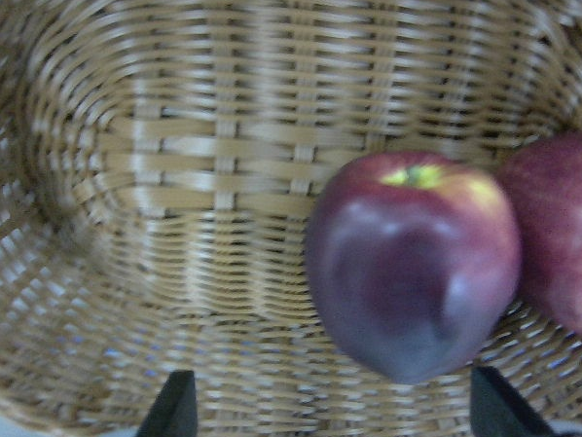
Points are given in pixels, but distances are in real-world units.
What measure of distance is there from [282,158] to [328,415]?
12.5 cm

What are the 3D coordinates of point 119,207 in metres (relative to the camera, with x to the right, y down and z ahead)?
(-0.079, -0.005, 0.210)

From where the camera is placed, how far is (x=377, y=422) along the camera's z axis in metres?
0.218

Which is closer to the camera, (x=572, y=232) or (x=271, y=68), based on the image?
(x=572, y=232)

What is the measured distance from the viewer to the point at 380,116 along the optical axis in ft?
0.649

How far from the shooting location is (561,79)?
197 mm

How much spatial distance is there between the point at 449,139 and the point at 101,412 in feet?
0.637

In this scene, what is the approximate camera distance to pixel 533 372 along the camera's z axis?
0.223 metres

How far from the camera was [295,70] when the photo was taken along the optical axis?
0.190 meters

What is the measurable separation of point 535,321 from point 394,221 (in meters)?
0.138

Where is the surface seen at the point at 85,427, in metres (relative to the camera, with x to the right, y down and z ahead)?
(-0.085, 0.087, 0.188)

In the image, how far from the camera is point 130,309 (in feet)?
0.731

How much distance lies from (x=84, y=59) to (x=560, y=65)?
20.1 cm

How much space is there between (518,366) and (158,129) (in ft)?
0.687

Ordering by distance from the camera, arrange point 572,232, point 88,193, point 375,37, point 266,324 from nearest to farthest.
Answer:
point 572,232
point 375,37
point 88,193
point 266,324

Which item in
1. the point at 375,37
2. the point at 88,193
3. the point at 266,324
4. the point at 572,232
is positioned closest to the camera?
the point at 572,232

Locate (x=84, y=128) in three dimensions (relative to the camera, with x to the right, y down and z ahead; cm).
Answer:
(-9.0, -3.9, 19.7)

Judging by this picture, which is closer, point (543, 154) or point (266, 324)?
point (543, 154)

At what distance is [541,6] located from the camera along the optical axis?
0.184 meters

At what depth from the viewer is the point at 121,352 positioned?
0.696 feet

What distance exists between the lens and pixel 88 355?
0.680ft

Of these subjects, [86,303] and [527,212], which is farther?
[86,303]

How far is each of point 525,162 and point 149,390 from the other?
18.8cm
